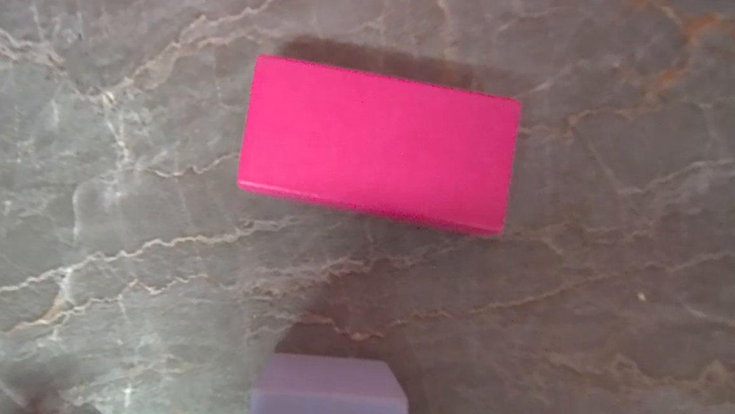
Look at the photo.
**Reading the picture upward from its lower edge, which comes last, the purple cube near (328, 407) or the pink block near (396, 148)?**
the pink block

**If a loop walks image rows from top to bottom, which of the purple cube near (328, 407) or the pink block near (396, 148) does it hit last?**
the purple cube

